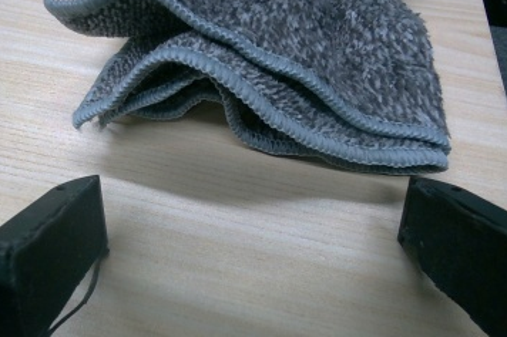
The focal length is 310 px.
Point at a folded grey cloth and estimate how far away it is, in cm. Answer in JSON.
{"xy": [294, 74], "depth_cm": 8.7}
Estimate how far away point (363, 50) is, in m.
0.108
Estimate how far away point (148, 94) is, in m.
0.096
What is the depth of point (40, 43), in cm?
13.8
